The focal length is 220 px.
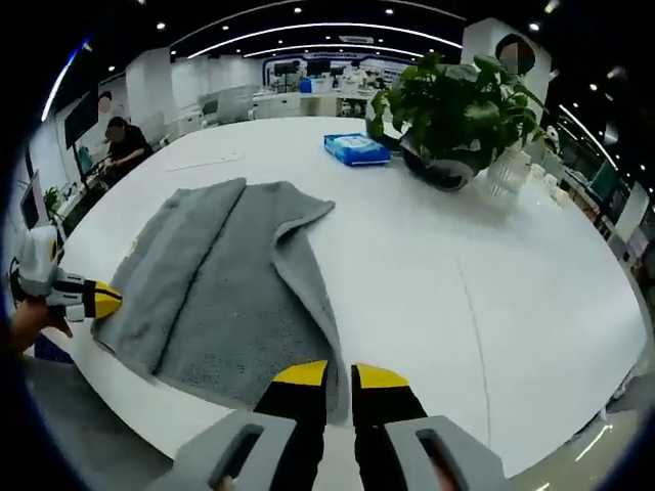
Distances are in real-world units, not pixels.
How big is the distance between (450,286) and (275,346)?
0.200 meters

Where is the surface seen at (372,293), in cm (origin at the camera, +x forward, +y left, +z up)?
(22.3, -3.8, -3.6)

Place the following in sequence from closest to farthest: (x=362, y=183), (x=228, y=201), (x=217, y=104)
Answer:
(x=228, y=201)
(x=362, y=183)
(x=217, y=104)

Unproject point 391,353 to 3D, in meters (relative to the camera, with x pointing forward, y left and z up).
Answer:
(0.177, -0.050, -0.085)

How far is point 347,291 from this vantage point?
0.224 metres

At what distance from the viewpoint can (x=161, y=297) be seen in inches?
7.20

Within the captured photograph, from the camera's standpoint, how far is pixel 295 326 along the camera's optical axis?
188 mm

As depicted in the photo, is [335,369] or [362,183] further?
[362,183]

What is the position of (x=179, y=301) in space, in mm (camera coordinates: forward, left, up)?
(191, 174, -47)

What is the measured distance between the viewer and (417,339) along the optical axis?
0.608ft

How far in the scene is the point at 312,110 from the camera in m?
2.483

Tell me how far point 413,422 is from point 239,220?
1.017 ft

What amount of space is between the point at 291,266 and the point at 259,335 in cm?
8.3

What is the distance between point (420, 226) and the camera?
301 millimetres

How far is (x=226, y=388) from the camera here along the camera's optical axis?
14.4 centimetres

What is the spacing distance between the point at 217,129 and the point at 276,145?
1.969ft

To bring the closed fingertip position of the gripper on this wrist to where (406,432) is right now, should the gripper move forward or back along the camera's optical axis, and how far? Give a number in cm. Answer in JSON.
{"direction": "back", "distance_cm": 7.9}

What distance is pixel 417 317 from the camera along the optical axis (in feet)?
0.661

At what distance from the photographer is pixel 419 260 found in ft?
0.837

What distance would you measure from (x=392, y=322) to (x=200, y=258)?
23.7cm

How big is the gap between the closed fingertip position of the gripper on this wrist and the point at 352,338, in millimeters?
63

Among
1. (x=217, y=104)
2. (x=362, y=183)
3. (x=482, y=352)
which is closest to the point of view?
(x=482, y=352)

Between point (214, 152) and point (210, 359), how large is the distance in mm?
634

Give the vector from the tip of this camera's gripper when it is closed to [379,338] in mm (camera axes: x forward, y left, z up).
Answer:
(60, -29, -18)

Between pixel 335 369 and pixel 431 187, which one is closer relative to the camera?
pixel 335 369

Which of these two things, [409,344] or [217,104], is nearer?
[409,344]

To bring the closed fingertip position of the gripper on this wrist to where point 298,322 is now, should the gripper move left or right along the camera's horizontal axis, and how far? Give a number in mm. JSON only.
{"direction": "left", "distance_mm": 46}
